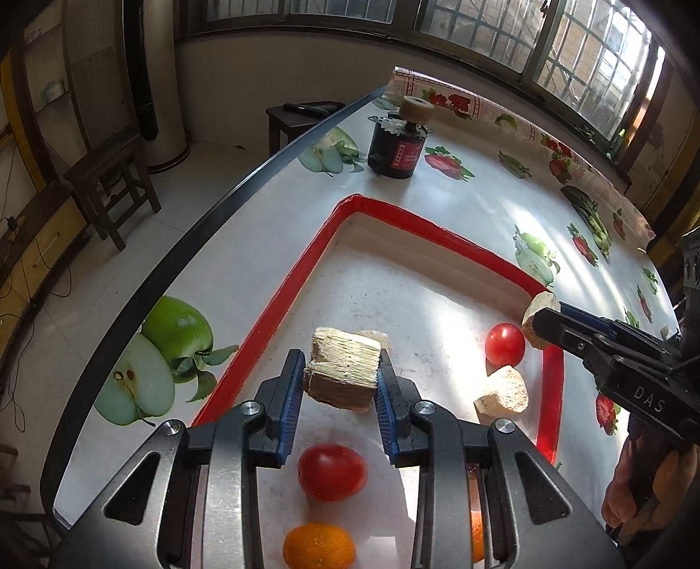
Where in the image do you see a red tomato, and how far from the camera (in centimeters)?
(331, 472), 10.1 centimeters

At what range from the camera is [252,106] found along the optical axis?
1.298 m

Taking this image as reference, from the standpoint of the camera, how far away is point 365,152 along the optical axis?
11.63 inches

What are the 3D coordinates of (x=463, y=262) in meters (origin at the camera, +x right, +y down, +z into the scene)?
(0.105, -0.021, 0.205)

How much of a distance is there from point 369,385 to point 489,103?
51.7cm

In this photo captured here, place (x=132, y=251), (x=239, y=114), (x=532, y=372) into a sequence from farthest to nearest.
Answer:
1. (x=239, y=114)
2. (x=132, y=251)
3. (x=532, y=372)

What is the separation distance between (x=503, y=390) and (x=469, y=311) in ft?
0.250

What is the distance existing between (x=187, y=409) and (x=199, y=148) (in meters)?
2.021

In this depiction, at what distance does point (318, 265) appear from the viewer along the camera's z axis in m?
0.195

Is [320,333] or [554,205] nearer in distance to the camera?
[320,333]

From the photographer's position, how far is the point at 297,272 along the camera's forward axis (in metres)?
0.161

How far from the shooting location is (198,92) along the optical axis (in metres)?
1.254

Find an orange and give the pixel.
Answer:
(318,549)

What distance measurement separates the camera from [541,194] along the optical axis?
35.0 cm

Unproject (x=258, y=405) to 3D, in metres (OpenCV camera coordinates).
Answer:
(-0.025, 0.039, 0.080)

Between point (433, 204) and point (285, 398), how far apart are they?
25.1 centimetres

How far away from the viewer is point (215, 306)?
0.522 ft

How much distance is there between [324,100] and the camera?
116.8 cm

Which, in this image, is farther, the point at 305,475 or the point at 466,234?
the point at 466,234
